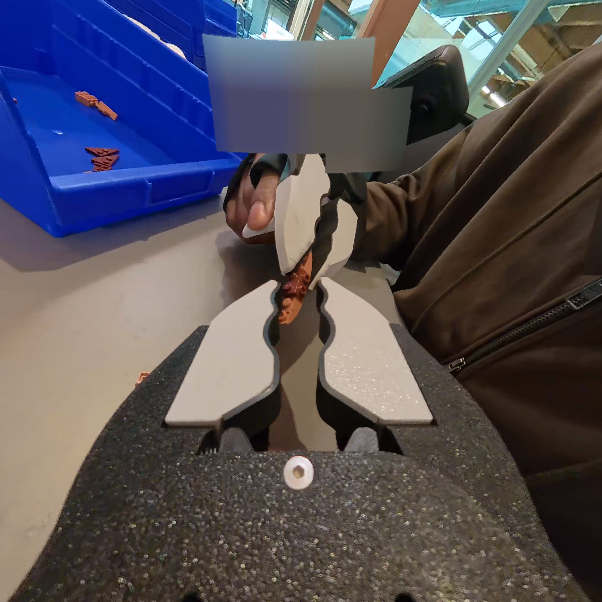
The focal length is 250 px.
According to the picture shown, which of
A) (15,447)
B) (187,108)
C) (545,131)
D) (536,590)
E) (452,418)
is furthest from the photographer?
(187,108)

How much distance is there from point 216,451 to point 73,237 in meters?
0.214

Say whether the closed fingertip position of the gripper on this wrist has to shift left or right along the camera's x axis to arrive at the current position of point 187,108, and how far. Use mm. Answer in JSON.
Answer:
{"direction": "left", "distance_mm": 129}

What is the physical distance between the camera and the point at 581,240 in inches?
7.35

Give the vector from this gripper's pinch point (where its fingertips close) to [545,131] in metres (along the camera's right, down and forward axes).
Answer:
(0.230, -0.150, 0.093)

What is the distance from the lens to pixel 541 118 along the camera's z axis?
0.238 metres

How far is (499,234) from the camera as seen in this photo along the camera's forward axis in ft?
0.776

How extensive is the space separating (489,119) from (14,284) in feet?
1.555

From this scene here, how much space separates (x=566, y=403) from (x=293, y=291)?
0.649 ft

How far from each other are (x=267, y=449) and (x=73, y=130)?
37.1 cm

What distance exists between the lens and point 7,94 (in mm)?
115

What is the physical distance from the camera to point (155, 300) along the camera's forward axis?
0.187m

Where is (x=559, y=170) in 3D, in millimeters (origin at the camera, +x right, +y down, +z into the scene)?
(214, -108, 210)

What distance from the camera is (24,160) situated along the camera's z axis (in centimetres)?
13.4

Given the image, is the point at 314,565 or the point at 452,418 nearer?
the point at 314,565

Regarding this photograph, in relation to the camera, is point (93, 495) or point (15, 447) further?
point (15, 447)

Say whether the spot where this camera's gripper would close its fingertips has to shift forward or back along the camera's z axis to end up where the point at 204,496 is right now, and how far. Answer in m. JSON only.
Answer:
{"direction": "back", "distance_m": 0.098}

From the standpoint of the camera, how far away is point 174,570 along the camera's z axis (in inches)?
1.52

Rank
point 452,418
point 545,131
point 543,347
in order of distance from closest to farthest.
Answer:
point 452,418, point 543,347, point 545,131

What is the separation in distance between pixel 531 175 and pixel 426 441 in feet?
0.915

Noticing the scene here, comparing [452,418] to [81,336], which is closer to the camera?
[452,418]

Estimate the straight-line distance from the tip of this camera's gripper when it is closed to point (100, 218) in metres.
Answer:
0.168

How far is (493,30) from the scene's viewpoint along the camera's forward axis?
3.304 m

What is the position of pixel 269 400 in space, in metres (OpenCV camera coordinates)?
(-0.009, 0.028, 0.071)

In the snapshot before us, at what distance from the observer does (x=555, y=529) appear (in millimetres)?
162

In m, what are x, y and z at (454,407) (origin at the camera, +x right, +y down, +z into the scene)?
(0.040, 0.028, 0.066)

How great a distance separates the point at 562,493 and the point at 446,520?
0.660 feet
